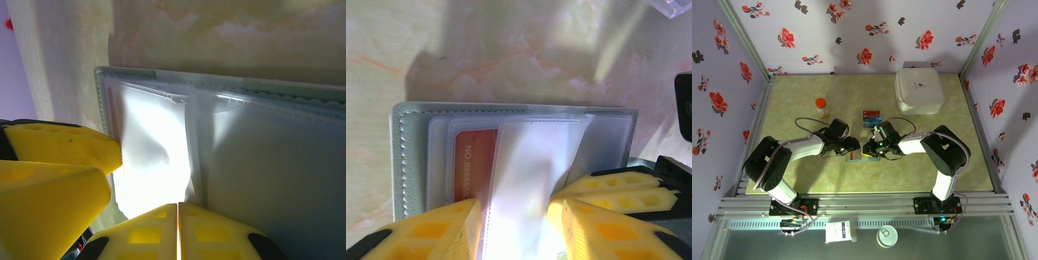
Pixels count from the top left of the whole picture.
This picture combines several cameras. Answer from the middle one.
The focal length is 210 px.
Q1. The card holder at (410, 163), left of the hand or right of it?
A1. Left

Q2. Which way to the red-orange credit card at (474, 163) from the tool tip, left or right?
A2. Left

